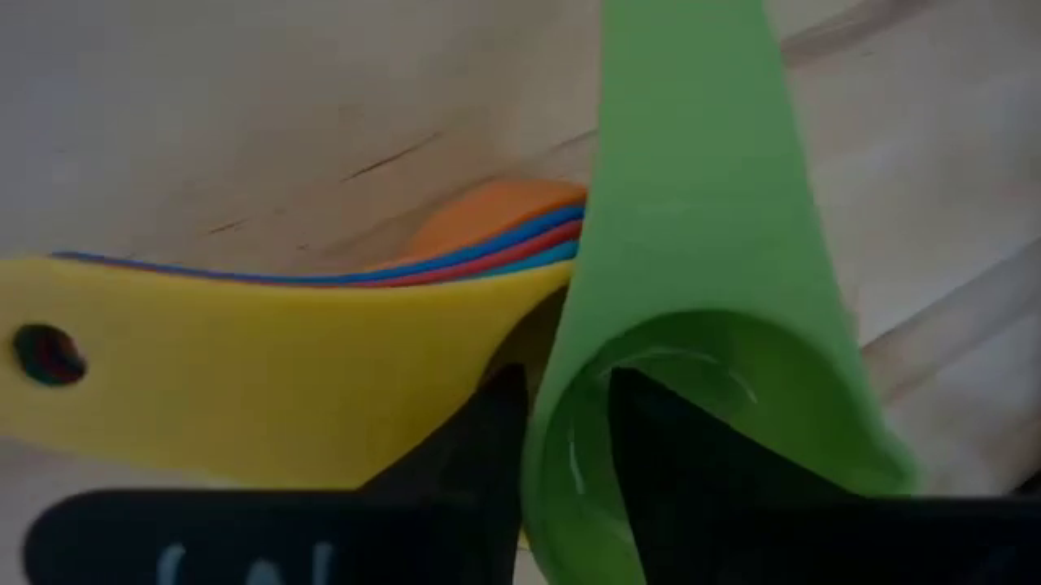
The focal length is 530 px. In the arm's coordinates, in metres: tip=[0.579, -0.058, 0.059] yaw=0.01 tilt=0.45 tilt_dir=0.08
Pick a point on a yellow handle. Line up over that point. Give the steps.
Yellow handle: at (277, 387)
Going straight down, the gripper lands at: (480, 309)
Error right in the picture ≈ -0.055 m
Error up in the picture ≈ 0.010 m (measured parallel to the ground, though from here the point appears below the landing spot)
Picture right, in the arm's axes = (cos(yaw), sin(yaw)) = (cos(0.01), sin(0.01)) = (1.000, 0.010)
Picture up, in the arm's axes = (-sin(yaw), cos(yaw)) = (-0.010, 1.000)
Move = error right × picture right + error up × picture up = -0.055 × (1.000, 0.010) + 0.010 × (-0.010, 1.000) = (-0.055, 0.009) m
Goal = tip + move = (0.579, -0.058) + (-0.055, 0.009) = (0.524, -0.049) m
Distance to move = √((-0.055)² + 0.009²) = 0.056 m
Lined up to begin with (within 0.02 m)? 0.056 ≥ 0.02, so no
